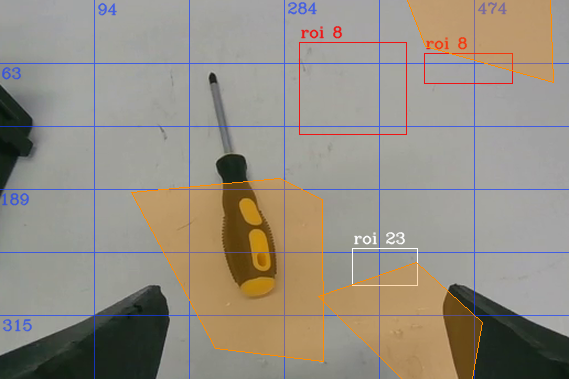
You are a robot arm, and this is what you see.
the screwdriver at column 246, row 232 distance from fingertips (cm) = 9.9
